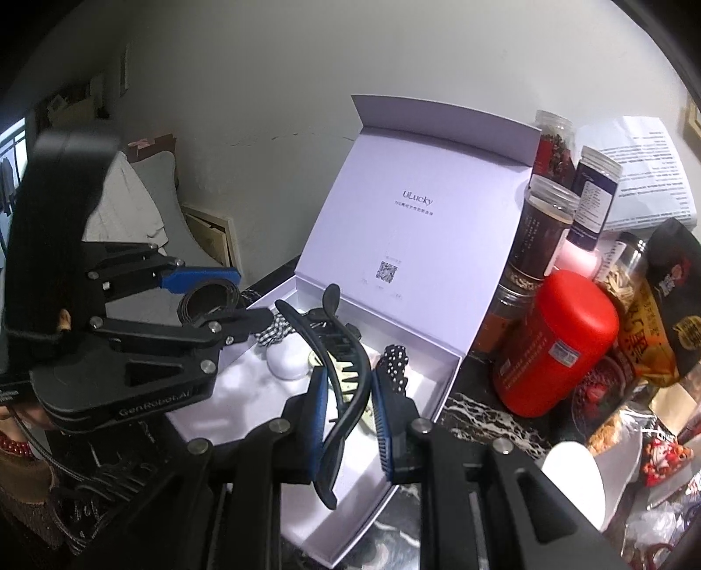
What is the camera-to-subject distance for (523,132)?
0.604 ft

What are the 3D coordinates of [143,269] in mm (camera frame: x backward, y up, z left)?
(-126, 20, 121)

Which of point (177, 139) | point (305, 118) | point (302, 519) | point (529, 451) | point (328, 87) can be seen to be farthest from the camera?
point (177, 139)

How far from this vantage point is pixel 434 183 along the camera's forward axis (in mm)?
264

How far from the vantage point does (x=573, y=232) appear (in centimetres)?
22.2

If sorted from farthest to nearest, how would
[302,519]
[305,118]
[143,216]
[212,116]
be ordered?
[143,216] > [212,116] > [305,118] > [302,519]

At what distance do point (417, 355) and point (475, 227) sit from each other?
0.149 meters

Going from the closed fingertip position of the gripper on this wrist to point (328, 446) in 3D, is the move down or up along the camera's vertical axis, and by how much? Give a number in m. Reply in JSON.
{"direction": "down", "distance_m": 0.020}

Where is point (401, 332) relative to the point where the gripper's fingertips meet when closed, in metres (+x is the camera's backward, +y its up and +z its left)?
(-0.148, 0.007, -0.056)

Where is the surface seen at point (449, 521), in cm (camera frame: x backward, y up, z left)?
(-3.9, -4.5, -2.1)

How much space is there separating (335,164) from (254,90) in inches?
12.39

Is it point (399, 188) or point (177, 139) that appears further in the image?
point (177, 139)

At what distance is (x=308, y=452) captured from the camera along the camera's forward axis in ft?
0.218

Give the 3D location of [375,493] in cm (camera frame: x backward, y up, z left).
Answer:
(-19.3, -16.7, -2.4)

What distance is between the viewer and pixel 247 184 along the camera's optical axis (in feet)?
2.198

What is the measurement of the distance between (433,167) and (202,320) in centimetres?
27.6

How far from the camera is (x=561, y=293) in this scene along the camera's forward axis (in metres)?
0.187

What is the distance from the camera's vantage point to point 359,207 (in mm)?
300

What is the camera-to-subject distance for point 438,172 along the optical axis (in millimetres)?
263

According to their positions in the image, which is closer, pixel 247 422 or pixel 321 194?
pixel 247 422

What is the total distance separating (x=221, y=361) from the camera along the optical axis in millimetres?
275

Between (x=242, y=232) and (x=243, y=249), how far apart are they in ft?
0.219

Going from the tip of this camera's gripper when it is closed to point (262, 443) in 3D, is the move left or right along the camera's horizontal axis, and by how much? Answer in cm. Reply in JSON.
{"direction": "left", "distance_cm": 2.5}

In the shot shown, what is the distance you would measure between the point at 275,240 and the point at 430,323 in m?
0.576

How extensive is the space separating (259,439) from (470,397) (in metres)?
0.275

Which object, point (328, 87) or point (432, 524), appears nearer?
point (432, 524)

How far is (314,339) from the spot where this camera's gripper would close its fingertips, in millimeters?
26
